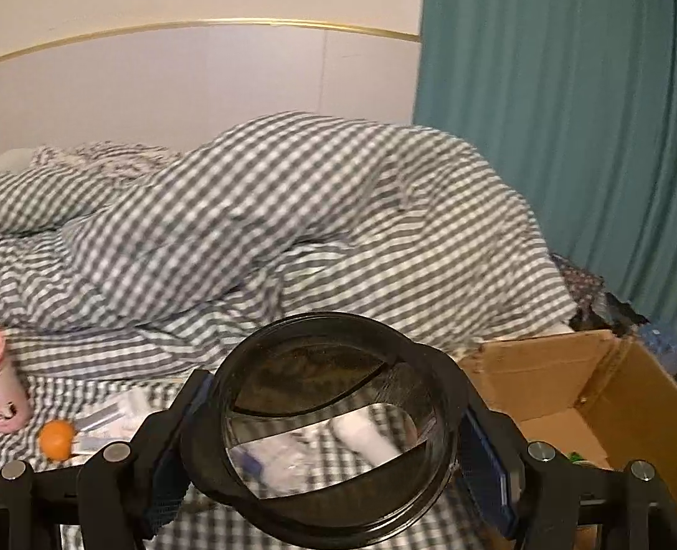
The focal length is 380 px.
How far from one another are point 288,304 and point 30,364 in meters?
0.409

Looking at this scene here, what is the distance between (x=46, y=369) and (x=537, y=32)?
1.905 meters

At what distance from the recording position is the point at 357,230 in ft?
1.706

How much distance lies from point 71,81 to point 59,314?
1064mm

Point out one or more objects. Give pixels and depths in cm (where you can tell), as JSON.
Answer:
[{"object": "dark see-through round jar", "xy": [326, 429]}, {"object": "open cardboard box", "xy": [591, 398], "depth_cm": 44.6}, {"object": "crumpled checked duvet", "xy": [249, 223], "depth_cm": 44.2}, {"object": "teal curtain", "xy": [621, 98], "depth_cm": 142.0}]

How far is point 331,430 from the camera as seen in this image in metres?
0.462

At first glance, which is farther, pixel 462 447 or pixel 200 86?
pixel 200 86

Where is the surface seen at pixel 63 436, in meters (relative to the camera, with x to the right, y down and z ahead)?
(-0.332, 0.197, 0.346)

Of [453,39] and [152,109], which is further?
[453,39]

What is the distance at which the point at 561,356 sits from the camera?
0.410 metres

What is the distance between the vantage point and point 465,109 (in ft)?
4.471

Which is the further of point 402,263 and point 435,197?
point 435,197

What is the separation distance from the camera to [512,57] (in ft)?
4.187

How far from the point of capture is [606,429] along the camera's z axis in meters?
0.406

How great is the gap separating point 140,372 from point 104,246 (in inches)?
7.65

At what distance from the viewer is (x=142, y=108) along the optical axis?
108.8 centimetres

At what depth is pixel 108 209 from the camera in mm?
407

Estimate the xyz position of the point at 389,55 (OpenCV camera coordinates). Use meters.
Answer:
(0.180, -0.755, 1.163)
